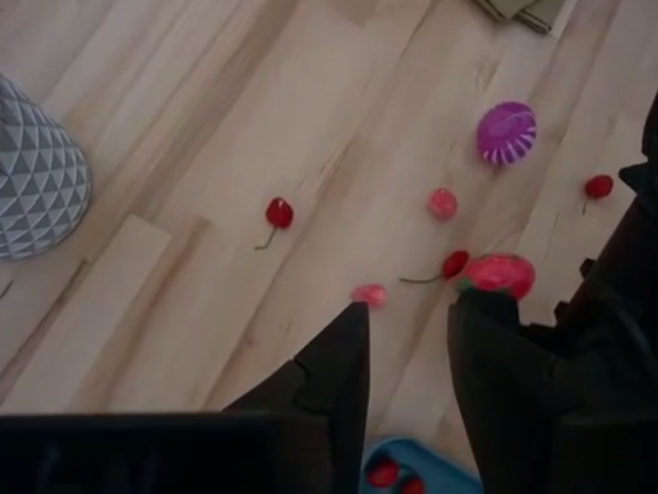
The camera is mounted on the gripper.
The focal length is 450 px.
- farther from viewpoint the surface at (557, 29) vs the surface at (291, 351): surface at (557, 29)
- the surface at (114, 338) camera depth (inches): 15
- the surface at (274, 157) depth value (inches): 16
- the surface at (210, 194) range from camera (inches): 16
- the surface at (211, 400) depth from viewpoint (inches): 15
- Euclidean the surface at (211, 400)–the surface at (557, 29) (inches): 20
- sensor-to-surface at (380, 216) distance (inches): 16
